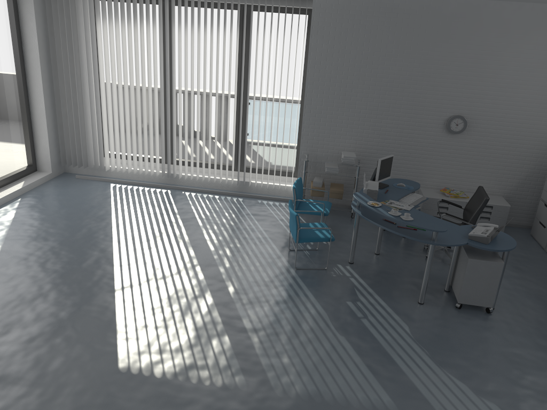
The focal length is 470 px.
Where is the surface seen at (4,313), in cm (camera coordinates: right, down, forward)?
(-256, 103, 449)

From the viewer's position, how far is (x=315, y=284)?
536 cm

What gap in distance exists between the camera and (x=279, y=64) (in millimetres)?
7645

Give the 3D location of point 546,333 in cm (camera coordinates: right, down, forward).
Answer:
(274, 129, 477)

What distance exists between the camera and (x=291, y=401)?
369 centimetres

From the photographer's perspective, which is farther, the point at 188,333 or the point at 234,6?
the point at 234,6

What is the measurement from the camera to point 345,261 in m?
5.93

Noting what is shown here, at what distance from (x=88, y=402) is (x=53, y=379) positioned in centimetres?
41

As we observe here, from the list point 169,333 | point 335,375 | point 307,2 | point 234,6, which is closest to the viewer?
point 335,375

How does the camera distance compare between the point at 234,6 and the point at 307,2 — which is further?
the point at 234,6

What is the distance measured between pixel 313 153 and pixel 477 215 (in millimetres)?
2692

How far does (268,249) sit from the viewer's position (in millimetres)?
6110

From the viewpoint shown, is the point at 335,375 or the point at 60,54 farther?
the point at 60,54

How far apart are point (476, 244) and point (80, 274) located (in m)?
4.24

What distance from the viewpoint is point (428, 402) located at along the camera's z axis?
3.77 metres

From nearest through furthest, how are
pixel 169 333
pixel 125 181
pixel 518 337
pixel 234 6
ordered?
pixel 169 333 < pixel 518 337 < pixel 234 6 < pixel 125 181

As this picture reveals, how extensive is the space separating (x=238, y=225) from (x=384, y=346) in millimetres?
3014

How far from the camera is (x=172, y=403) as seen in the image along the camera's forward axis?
3.59 meters

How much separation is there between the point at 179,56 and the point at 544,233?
597cm

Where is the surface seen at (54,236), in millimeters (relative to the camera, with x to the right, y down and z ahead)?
(-2794, 406, 6050)

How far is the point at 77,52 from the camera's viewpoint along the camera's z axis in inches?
297

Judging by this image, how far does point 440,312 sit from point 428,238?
31.9 inches

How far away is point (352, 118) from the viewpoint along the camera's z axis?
7201 mm
